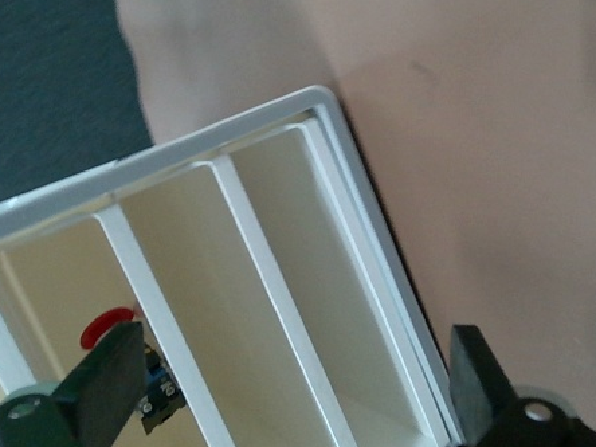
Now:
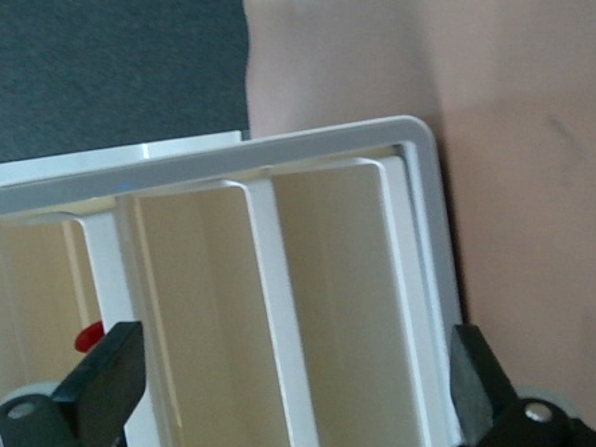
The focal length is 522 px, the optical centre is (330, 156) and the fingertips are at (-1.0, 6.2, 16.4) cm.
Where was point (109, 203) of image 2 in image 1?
[109, 199]
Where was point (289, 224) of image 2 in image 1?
[249, 187]
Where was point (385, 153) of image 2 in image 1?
[303, 117]
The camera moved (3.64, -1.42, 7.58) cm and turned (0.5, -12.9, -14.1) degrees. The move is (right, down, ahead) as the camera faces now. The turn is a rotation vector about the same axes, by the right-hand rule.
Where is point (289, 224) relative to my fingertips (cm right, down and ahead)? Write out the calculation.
Match in image 1: (249, 187)
Lens distortion: small
Without the rotation = (249, 187) rotated by (-0.5, 12.9, 14.1) degrees = (360, 185)
Shift in x = 360 - 289 = 71 px
Pixels from centre = 360 - 330 = 30 px
Depth = (focal length * move right - pixels from centre * move ahead) / shift = (522 * 3.64 - 30 * 7.58) / 71 = (1900.08 - 227.4) / 71 = 1672.68 / 71 = 23.6 cm
Right of the camera = (x - centre x) * depth / focal length = (289 - 330) * 23.6 / 522 = -1.9 cm
Down from the camera = (y - centre y) * depth / focal length = (224 - 156) * 23.6 / 522 = 3.1 cm
Offset = (right, down, depth) - fingertips = (-1.9, 3.1, 23.6) - (-1.0, 6.2, 16.4) = (-0.9, -3.1, 7.2) cm
If I closed now, would that point be between the fingertips? no
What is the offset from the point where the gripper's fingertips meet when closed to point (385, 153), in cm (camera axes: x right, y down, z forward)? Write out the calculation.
Match in image 1: (303, 117)
Lens distortion: small
Without the rotation = (303, 117) rotated by (-0.5, 12.9, 14.1) degrees = (430, 130)
Shift in x = 430 - 385 = 45 px
Pixels from centre = 430 - 330 = 100 px
Depth = (focal length * move right - pixels from centre * move ahead) / shift = (522 * 3.64 - 100 * 7.58) / 45 = (1900.08 - 758) / 45 = 1142.08 / 45 = 25.4 cm
Right of the camera = (x - centre x) * depth / focal length = (385 - 330) * 25.4 / 522 = 2.7 cm
Down from the camera = (y - centre y) * depth / focal length = (153 - 156) * 25.4 / 522 = -0.1 cm
Offset = (right, down, depth) - fingertips = (2.7, -0.1, 25.4) - (-1.0, 6.2, 16.4) = (3.7, -6.3, 9.0) cm
If I closed now, would that point be between the fingertips? no
